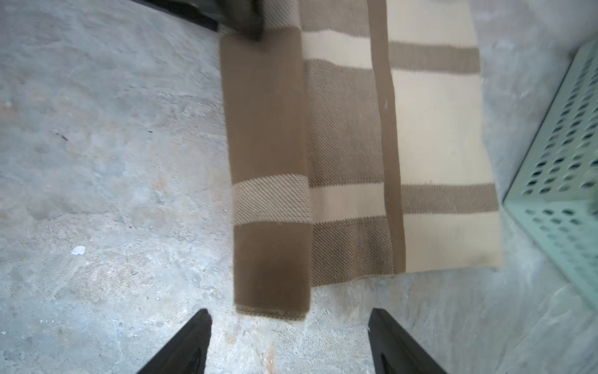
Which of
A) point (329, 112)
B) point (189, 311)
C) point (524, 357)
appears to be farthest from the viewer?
point (524, 357)

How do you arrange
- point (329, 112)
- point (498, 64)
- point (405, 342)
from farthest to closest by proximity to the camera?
point (498, 64)
point (329, 112)
point (405, 342)

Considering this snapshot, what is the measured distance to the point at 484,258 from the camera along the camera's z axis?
253mm

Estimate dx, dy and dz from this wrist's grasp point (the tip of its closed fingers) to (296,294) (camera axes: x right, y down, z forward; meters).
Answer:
(0.003, 0.013, 0.046)

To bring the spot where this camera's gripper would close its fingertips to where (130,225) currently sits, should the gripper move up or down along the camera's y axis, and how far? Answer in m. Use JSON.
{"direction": "up", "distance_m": 0.027}

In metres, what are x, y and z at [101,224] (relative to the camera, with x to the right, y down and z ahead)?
(-0.152, 0.023, 0.167)

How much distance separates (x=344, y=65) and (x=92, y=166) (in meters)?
0.252

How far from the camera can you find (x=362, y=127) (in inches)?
8.97

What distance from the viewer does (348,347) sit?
0.672 feet

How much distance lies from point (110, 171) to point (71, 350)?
128 millimetres

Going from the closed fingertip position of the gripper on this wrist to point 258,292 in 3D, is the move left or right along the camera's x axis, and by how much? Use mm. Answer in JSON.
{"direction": "left", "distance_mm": 23}

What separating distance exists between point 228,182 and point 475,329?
1.041 feet

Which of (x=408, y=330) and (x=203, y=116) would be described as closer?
(x=203, y=116)

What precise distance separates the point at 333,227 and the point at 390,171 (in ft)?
0.292

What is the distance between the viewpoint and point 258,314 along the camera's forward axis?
0.142 meters

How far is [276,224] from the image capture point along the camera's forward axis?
148mm

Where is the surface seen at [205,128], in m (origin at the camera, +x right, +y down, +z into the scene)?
(-0.080, -0.055, 0.192)

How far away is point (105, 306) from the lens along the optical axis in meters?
0.163

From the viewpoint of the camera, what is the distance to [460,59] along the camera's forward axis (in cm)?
27.2

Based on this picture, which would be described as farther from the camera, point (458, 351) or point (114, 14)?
point (458, 351)

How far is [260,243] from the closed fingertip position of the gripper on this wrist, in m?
0.060

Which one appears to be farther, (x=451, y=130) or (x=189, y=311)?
(x=451, y=130)

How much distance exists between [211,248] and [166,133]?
0.335 feet

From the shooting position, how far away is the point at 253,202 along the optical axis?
15.5cm

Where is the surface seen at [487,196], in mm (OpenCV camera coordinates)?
(244, 4, 261)

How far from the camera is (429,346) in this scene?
227 millimetres

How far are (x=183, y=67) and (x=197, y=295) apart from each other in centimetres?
19.1
